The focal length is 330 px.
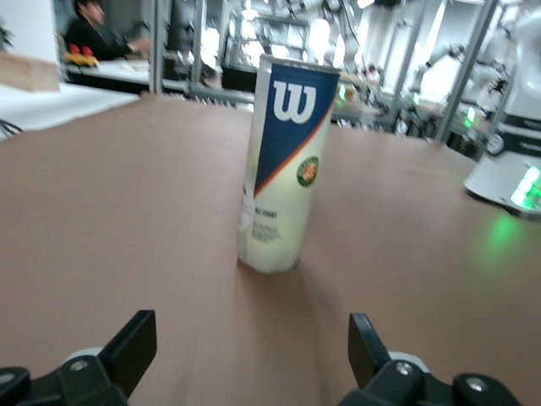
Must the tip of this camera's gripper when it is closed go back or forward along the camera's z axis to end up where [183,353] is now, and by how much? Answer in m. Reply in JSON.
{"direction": "forward", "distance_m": 0.076}

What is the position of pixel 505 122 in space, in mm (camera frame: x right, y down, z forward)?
(481, -175, 672)

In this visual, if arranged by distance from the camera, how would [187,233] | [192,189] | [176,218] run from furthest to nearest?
[192,189] > [176,218] > [187,233]

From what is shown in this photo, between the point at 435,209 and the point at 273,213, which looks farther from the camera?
the point at 435,209

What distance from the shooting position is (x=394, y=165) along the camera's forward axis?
871mm

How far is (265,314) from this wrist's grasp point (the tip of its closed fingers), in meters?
0.132

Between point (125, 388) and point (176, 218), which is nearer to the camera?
point (125, 388)

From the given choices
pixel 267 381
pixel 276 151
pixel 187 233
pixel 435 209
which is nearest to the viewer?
pixel 267 381

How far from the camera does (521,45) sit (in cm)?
62.4

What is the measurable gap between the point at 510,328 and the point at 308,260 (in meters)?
0.213

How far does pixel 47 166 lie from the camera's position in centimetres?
51.7

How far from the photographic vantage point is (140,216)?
41.7 cm

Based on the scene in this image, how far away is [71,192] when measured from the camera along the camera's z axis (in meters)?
0.449

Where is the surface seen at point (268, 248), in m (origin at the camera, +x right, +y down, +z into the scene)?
(-0.005, 0.042, 0.334)

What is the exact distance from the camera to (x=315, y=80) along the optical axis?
0.877 feet

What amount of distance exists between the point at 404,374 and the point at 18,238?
1.262 feet

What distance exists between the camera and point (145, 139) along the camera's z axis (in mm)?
730

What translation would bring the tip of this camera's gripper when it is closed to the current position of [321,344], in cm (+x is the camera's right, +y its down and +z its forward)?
(5.0, 5.2, 10.5)

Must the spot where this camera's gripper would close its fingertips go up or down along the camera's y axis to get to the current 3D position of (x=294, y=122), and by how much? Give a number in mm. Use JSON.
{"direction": "up", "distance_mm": 134}

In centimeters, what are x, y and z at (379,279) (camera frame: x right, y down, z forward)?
(12.1, 8.2, 37.0)

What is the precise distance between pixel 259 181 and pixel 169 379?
0.176 meters

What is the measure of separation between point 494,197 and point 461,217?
6.90 inches

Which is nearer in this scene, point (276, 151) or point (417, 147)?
point (276, 151)

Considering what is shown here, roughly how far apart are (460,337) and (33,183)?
55.6 cm

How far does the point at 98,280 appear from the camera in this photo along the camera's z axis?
0.298 meters

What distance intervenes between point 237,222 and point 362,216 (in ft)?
0.685

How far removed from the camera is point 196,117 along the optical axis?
40.45 inches
